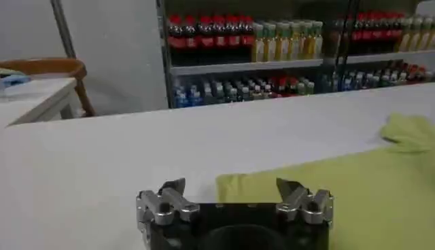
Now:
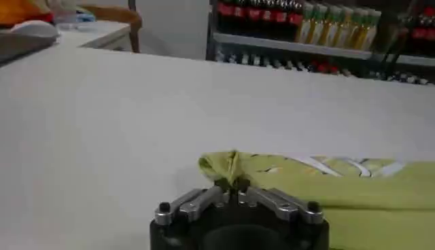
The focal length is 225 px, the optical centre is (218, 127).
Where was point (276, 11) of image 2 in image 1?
[228, 35]
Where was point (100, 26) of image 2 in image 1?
[35, 89]
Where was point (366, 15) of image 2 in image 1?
[310, 27]
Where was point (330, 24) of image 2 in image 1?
[281, 39]
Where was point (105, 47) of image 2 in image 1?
[48, 112]
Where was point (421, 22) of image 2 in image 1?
[355, 26]
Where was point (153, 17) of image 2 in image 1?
[96, 61]
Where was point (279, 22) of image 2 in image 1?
[233, 45]
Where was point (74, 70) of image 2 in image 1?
[9, 166]
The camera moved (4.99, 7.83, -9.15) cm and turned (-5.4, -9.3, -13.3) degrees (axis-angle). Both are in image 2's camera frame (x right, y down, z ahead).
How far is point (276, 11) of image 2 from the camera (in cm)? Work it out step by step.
Same point in image 1: (228, 35)
Lens distortion: small
Without the rotation = (228, 35) rotated by (5.4, 9.3, 13.3) degrees = (291, 16)
Disparity in x = 291 - 276 = 15 px
Pixels from centre = 291 - 218 = 73 px
Depth = (focal length * move right - pixels from centre * move ahead) / disparity = (225 * 4.99 - 73 * (-9.15)) / 15 = (1122.75 - (-667.95)) / 15 = 1790.7 / 15 = 119.4 cm
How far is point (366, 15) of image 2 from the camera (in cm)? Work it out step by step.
Same point in image 1: (310, 27)
Lens distortion: small
Without the rotation = (310, 27) rotated by (5.4, 9.3, 13.3) degrees = (389, 22)
Disparity in x = 389 - 366 = 23 px
Pixels from centre = 389 - 218 = 171 px
Depth = (focal length * move right - pixels from centre * move ahead) / disparity = (225 * 4.99 - 171 * (-9.15)) / 23 = (1122.75 - (-1564.65)) / 23 = 2687.4 / 23 = 116.8 cm
